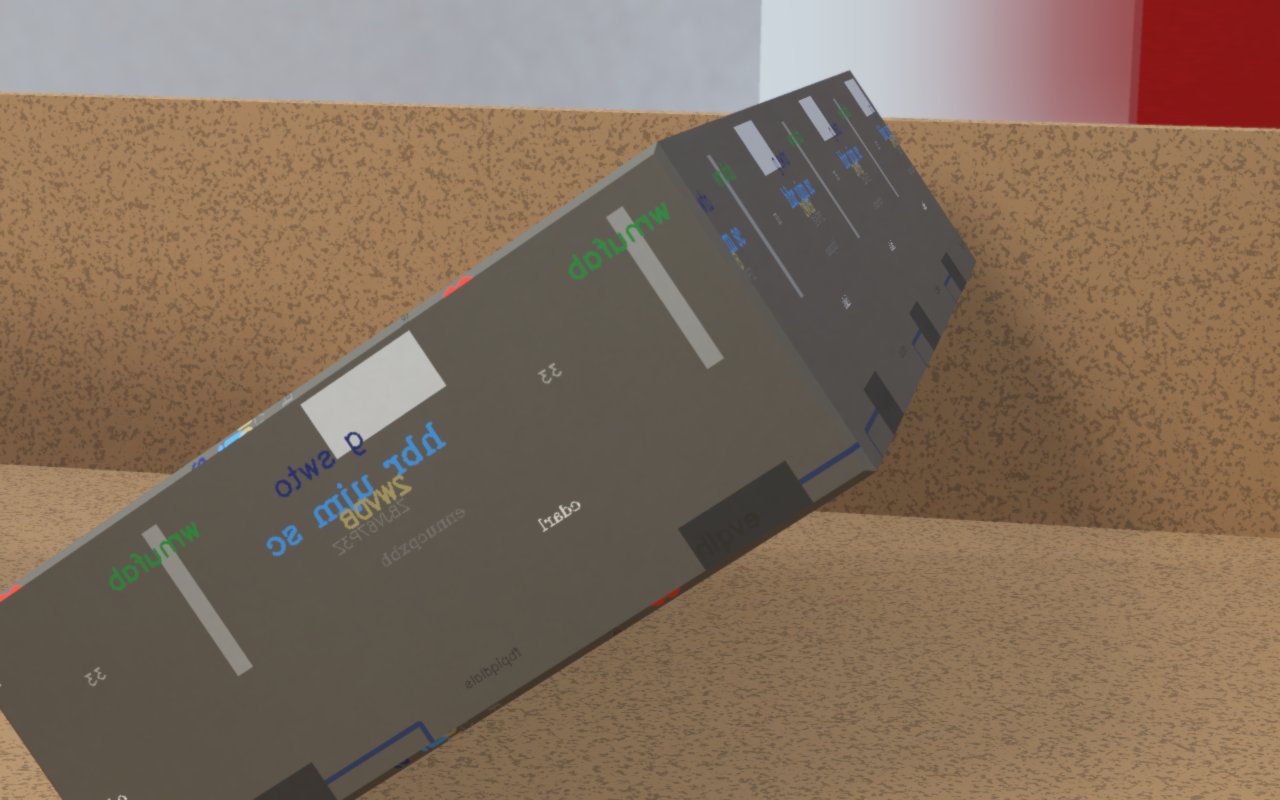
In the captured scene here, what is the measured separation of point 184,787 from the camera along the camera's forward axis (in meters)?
0.250

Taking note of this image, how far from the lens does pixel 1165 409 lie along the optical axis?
0.439 meters

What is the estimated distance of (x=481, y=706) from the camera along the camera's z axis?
9.53 inches

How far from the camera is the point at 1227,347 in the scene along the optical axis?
1.427 ft

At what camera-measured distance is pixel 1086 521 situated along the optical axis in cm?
44.5

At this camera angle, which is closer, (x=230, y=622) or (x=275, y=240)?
(x=230, y=622)

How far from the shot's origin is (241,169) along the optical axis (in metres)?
0.463

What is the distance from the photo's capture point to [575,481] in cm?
23.6

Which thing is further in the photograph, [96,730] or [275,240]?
[275,240]

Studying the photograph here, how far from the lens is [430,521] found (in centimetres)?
24.0

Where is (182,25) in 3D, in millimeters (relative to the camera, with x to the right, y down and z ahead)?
(-760, -623, 4099)

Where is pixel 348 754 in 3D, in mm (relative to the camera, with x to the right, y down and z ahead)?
(-29, 35, 246)

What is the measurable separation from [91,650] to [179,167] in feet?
0.753

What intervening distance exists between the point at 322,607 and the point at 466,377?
0.028 meters

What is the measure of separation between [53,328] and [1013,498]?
7.32 inches

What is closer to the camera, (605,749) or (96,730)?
(96,730)

